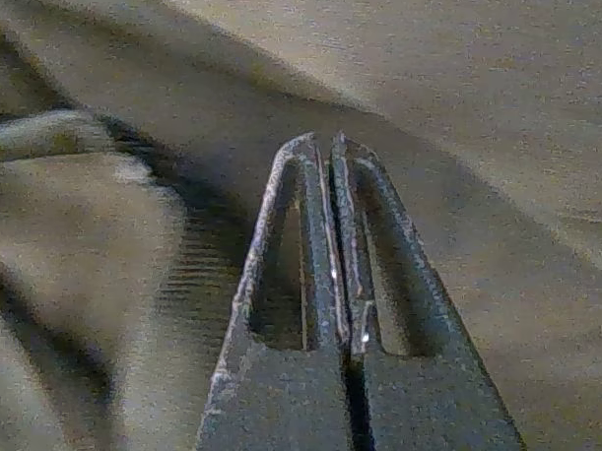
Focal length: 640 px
The straight-line distance between the garment at (572, 17) and the spot at (12, 386) is 23.7 cm.
Of the spot at (516, 39) and the spot at (12, 386), the one in front from the camera's view is the spot at (516, 39).
From the camera's viewpoint, the farther of the spot at (485, 13) and the spot at (29, 411) is the spot at (29, 411).
Between the spot at (140, 235) and the spot at (433, 25), the one that comes first in depth is the spot at (433, 25).
Between the garment at (572, 17) and the spot at (36, 358), the one that comes first in depth is the garment at (572, 17).
